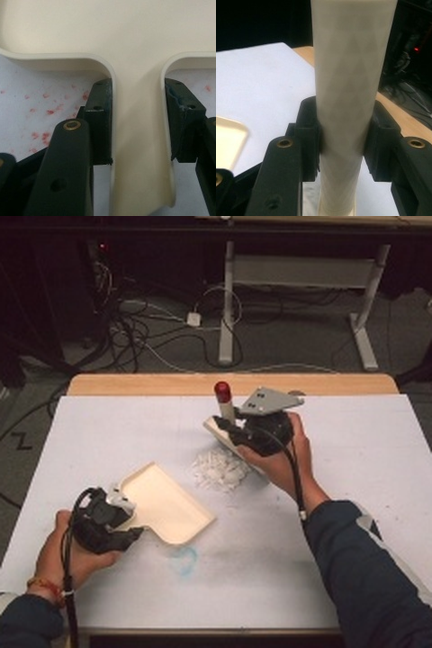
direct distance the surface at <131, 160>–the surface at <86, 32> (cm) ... 8
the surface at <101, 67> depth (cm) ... 10
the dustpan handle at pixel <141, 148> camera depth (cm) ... 10
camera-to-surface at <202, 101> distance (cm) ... 12
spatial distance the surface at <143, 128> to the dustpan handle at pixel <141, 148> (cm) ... 1
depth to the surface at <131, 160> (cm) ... 10
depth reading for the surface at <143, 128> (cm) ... 10
